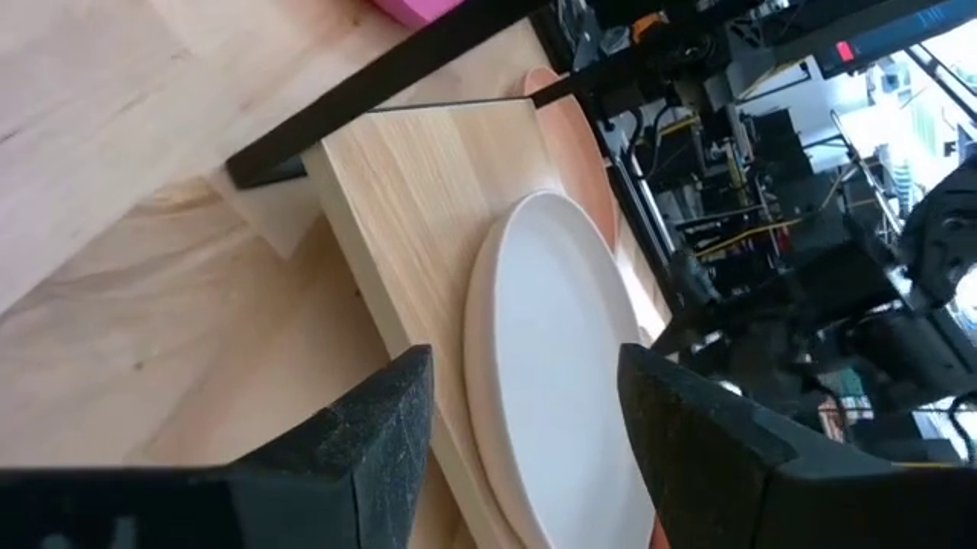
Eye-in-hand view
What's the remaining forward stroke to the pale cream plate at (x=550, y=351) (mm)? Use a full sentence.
The pale cream plate at (x=550, y=351) lies ahead of the gripper tips, along the gripper axis, by 120 mm.
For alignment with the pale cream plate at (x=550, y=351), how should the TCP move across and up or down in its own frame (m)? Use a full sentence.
To line the gripper up with the pale cream plate at (x=550, y=351) in its own frame, it should move 0.021 m right and 0.064 m down.
